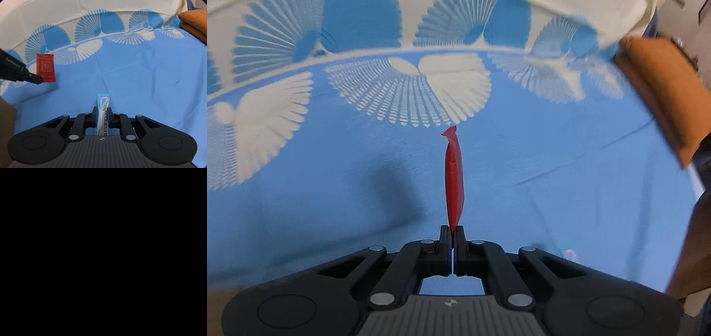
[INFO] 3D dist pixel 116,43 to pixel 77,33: 20.3 centimeters
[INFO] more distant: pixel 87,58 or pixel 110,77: Pixel 87,58
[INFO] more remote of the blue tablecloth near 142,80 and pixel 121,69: Pixel 121,69
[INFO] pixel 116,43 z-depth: 39.3 centimeters
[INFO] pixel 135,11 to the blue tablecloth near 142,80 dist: 45.1 centimeters
